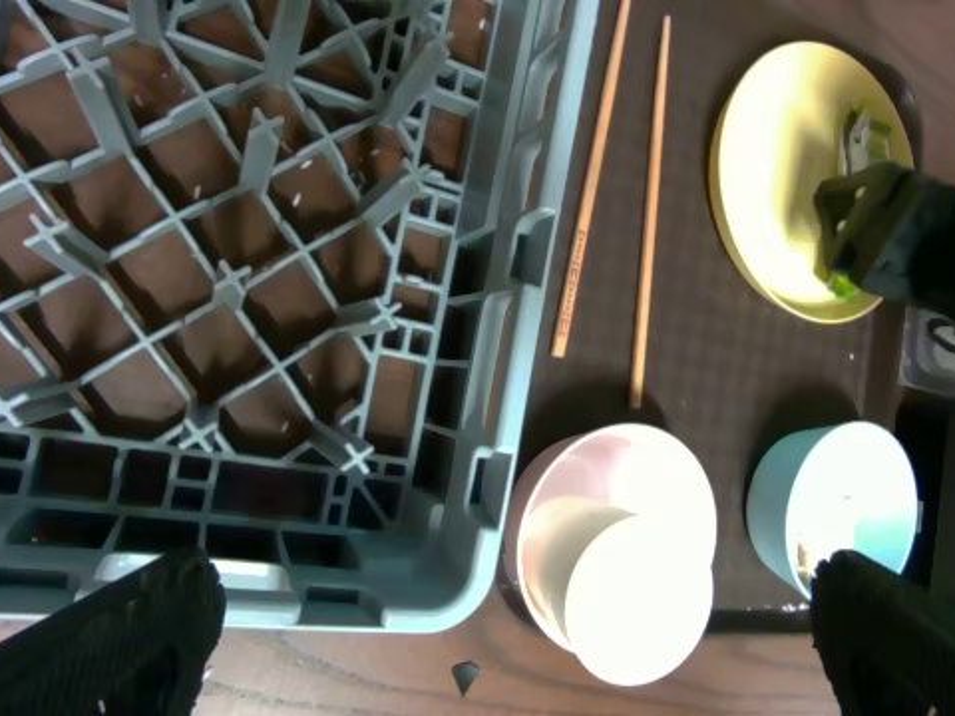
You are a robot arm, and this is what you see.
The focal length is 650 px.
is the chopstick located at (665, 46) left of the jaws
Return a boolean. false
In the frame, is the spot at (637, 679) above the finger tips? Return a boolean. False.
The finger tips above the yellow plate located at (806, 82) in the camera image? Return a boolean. False.
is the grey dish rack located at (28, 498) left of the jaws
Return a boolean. true
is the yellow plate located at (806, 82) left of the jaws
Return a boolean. false
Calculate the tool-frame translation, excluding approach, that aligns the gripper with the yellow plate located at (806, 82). To center the yellow plate located at (806, 82) on the tool axis, the gripper moves 198 mm to the right and 50 mm up.
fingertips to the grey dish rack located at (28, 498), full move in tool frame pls Go 190 mm to the left, 89 mm down and 132 mm forward.
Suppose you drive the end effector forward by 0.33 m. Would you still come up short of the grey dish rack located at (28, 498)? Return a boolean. false
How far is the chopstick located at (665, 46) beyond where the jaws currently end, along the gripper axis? About 363 mm, forward only.
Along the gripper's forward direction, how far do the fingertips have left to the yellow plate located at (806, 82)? About 394 mm, forward only.
